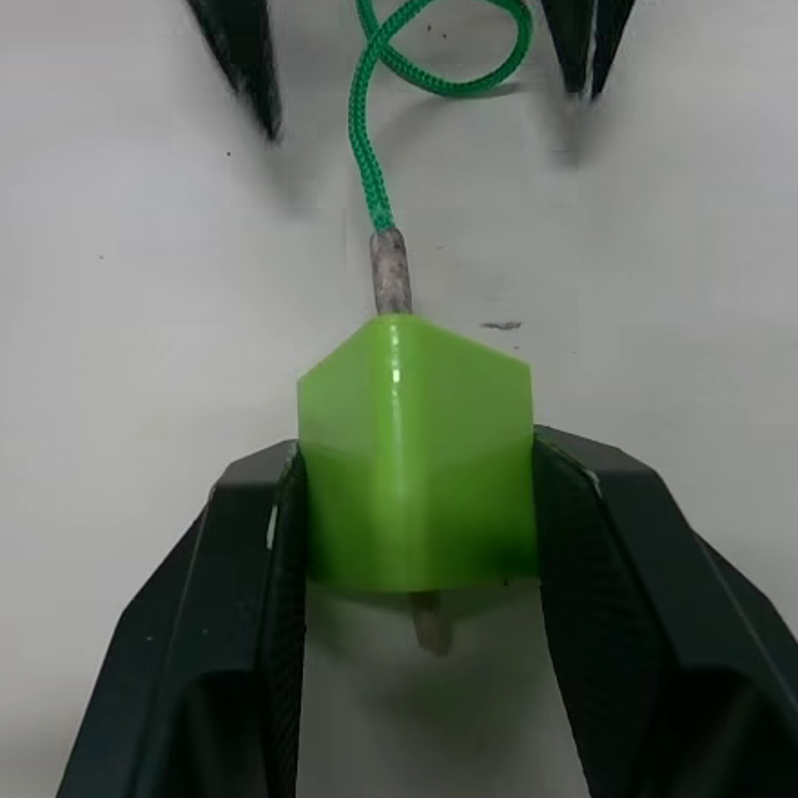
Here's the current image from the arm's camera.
Query: check: width of the light green block at (x=416, y=412) < 0.04 m?
Result: Yes
Query: how far away is the light green block at (x=416, y=412) from the camera in this shot
(Unit: m) A rough figure will do. Reply in plain English.
Result: The scene depth at the light green block at (x=416, y=412) is 0.08 m.
